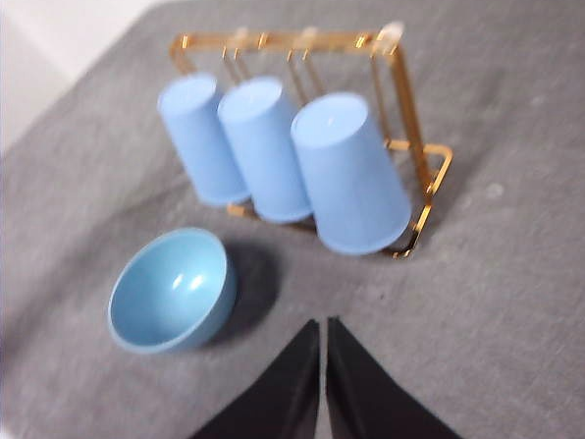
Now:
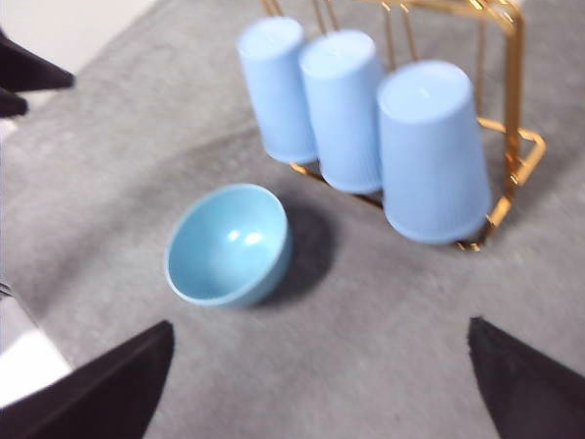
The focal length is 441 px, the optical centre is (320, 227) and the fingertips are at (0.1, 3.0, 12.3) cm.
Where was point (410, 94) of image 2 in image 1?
[317, 123]
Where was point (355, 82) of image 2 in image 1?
[270, 121]
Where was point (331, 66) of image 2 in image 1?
[245, 109]
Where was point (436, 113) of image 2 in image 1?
[342, 136]
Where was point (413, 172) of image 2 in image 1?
[334, 191]
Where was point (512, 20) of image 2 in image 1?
[392, 52]
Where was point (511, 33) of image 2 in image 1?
[394, 62]
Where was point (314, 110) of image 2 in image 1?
[238, 151]
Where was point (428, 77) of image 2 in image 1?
[331, 106]
